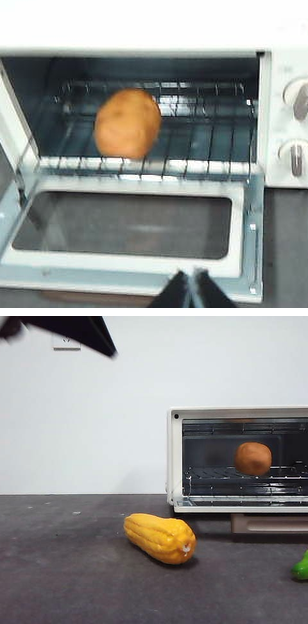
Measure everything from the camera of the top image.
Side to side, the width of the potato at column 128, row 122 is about 6.8 cm.
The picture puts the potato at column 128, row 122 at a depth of 48.9 cm.
